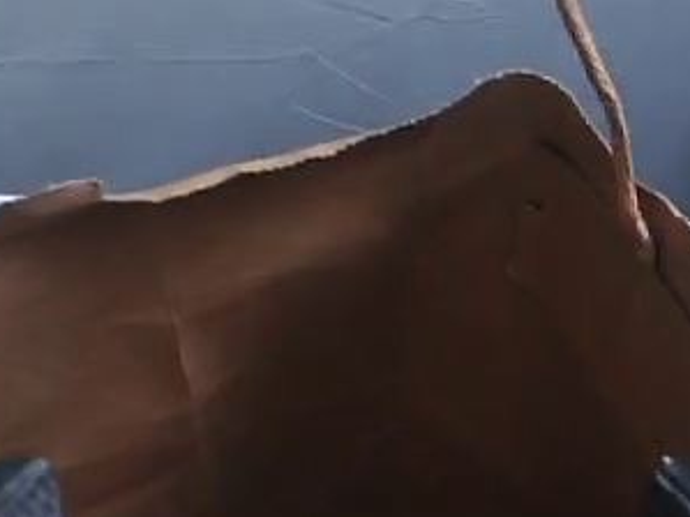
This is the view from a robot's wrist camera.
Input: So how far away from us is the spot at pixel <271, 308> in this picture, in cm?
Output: About 32 cm
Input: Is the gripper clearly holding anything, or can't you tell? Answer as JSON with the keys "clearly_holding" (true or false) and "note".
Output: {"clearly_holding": false, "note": "The gripper tips are wide apart at the bottom corners, and no firm grip on anything is visible."}
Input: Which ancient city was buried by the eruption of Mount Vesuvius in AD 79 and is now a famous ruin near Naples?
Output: Pompeii was buried by the eruption of Mount Vesuvius in AD 79.
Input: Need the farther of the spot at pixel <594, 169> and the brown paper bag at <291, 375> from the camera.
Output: The brown paper bag at <291, 375>
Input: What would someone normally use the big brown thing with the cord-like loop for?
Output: Carrying shopping or other goods
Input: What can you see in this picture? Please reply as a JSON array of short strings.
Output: ["brown paper bag with a twisted handle", "grey-blue surface with thin lines", "two dark gripper tips at the bottom corners"]
